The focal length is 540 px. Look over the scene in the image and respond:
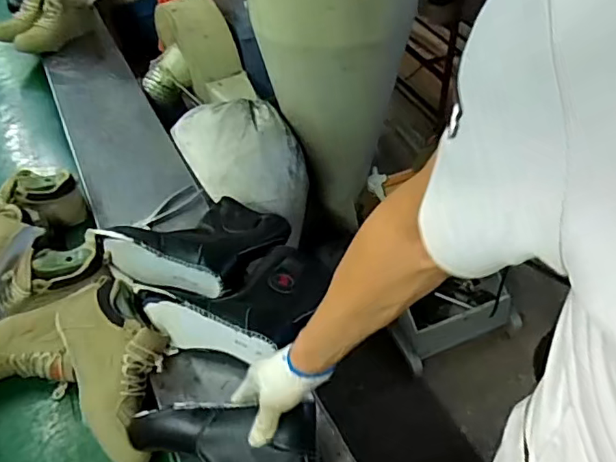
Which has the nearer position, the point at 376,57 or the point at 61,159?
the point at 376,57

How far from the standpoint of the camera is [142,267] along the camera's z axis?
0.983 m

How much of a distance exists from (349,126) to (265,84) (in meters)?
0.420

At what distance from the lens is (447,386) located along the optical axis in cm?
154.4

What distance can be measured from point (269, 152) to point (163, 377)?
61.2cm

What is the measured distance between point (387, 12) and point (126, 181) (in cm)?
68.3

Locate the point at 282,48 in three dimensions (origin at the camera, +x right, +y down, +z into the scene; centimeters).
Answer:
(-5.5, -38.8, 114.4)

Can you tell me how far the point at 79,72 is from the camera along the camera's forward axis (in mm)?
1669

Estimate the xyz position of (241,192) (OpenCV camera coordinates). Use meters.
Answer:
(-0.155, -0.089, 1.247)

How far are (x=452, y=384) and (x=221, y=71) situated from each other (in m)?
1.100

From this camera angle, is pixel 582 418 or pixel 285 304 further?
pixel 285 304

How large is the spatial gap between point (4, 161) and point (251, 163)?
0.669 m

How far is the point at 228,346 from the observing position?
2.830 ft

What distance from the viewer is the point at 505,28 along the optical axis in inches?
8.78

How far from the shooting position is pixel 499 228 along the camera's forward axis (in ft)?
0.838

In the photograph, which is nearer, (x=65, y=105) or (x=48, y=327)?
(x=48, y=327)

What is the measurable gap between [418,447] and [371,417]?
0.146 metres

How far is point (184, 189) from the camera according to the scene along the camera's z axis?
1.186 m

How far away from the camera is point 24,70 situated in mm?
1738

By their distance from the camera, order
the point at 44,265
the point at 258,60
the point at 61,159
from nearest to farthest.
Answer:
1. the point at 44,265
2. the point at 61,159
3. the point at 258,60

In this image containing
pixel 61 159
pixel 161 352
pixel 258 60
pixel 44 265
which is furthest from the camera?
pixel 258 60

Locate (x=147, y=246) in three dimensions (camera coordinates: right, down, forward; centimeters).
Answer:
(-28.6, 2.7, 96.1)

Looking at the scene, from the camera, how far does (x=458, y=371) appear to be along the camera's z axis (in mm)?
1572
